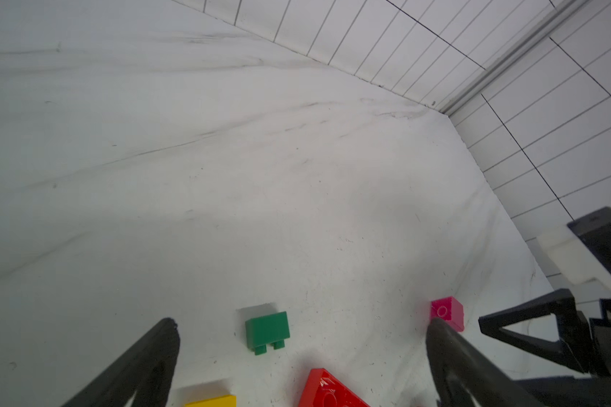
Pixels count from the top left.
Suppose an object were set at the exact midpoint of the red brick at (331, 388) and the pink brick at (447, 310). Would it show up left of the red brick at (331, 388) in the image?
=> no
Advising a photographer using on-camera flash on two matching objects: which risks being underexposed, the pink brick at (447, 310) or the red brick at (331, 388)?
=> the pink brick
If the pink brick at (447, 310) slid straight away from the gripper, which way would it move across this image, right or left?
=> right
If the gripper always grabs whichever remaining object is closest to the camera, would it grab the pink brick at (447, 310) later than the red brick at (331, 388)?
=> yes
